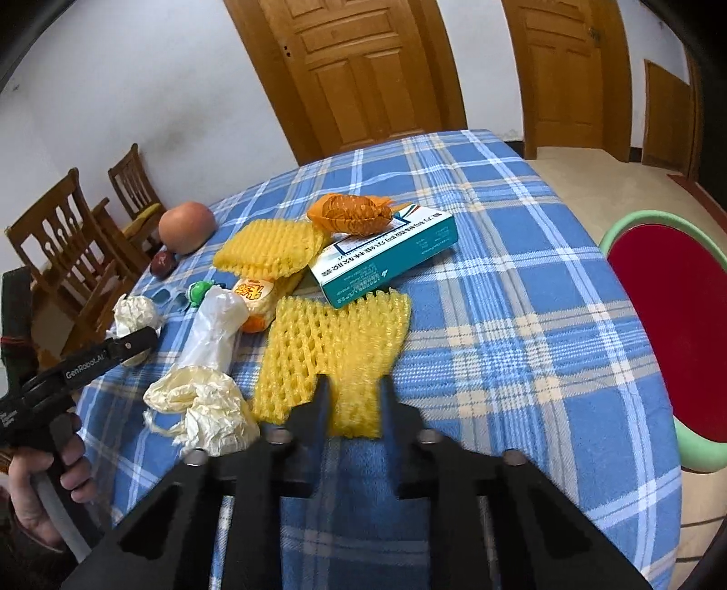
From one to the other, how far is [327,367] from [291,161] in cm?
159.9

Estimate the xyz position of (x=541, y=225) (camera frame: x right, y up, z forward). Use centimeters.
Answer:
(13.1, 6.1, 16.3)

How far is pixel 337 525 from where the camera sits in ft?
0.308

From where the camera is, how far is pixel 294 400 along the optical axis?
127 millimetres

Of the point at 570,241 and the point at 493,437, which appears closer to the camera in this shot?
the point at 493,437

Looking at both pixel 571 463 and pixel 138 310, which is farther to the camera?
pixel 138 310

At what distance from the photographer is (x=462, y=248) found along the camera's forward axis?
0.566ft

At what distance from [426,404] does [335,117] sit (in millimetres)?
1763

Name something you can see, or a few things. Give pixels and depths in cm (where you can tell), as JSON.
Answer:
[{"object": "orange peel", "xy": [352, 213], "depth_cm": 15.4}, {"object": "white plastic wrapper", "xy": [211, 331], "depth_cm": 14.0}, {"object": "yellow foam fruit net", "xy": [336, 345]}, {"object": "orange snack packet", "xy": [257, 297], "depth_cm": 17.4}, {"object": "teal box", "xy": [386, 257], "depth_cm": 15.3}]

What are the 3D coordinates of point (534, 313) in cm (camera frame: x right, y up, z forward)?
(9.4, -0.1, 12.8)

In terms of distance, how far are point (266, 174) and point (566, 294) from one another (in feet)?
5.596

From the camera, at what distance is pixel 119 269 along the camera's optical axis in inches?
32.70

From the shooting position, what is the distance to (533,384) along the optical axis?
0.350ft

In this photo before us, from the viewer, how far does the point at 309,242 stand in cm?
17.6

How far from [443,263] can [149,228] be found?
72.78 inches

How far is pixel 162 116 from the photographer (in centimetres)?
105.9

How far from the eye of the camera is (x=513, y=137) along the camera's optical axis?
119.8cm

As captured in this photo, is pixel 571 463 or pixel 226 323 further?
pixel 226 323
